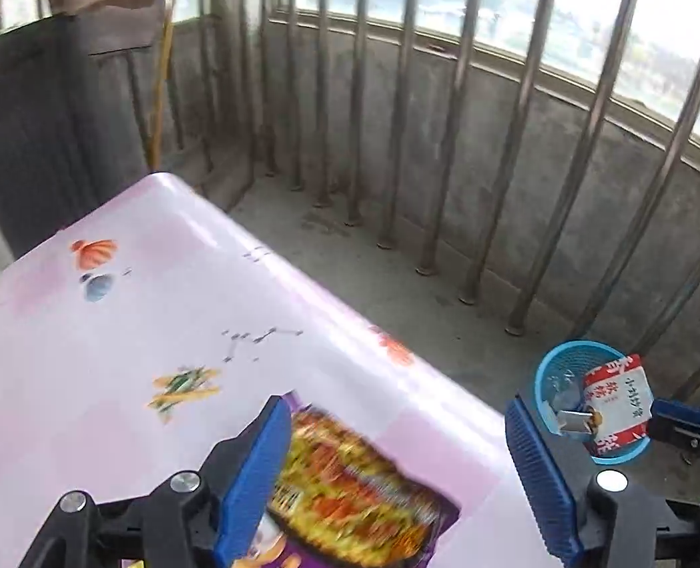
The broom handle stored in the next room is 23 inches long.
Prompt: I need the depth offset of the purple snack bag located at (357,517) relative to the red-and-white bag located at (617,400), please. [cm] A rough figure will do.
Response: -36

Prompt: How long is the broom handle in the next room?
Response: 23 inches

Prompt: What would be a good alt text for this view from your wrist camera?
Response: A gripper with blue pads reaches over a colorful snack packet on a pale pink table beside a row of metal bars.

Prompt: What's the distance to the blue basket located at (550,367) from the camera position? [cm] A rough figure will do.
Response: 66

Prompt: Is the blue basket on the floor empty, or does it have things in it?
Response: It has things in it

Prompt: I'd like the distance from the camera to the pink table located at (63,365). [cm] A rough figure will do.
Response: 34

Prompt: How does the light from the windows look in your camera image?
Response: The daylight through the windows is so bright that the view outside looks washed out.

